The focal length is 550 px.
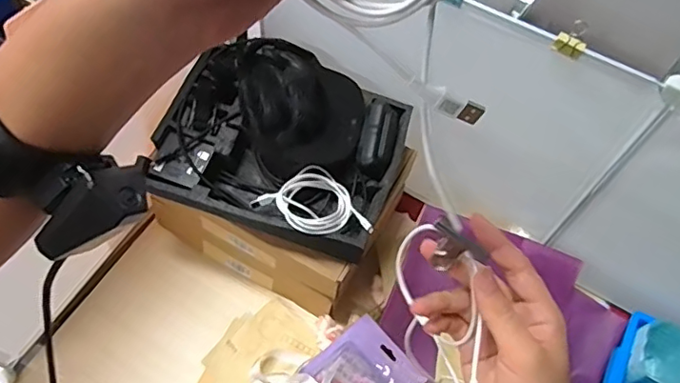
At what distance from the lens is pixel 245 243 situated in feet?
2.739

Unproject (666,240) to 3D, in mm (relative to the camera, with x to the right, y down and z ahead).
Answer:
(572, 86, 962)

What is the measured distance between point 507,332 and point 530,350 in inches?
0.66

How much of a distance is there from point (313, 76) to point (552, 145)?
349mm

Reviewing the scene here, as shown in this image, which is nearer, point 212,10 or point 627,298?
point 212,10

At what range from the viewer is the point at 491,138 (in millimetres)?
824

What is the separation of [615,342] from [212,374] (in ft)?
2.003

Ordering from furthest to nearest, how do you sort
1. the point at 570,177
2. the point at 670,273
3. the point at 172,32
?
the point at 670,273
the point at 570,177
the point at 172,32

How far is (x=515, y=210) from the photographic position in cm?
89.3

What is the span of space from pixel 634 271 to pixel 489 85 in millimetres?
517

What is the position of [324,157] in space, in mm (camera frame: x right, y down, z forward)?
(-23, -49, 787)

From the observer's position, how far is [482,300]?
0.355 metres

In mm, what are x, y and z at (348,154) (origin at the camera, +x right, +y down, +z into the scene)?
(12, -53, 791)

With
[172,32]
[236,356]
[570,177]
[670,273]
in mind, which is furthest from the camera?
[670,273]

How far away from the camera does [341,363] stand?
738 mm

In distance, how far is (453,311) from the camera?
1.246ft

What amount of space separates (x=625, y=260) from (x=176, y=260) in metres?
0.805

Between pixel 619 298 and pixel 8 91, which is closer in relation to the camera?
pixel 8 91

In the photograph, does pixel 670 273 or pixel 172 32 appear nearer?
pixel 172 32

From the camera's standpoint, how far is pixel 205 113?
795 millimetres

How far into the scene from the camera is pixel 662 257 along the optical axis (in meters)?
0.972

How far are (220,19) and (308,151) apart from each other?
53.6 cm

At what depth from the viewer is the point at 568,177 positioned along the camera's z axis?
2.538 ft
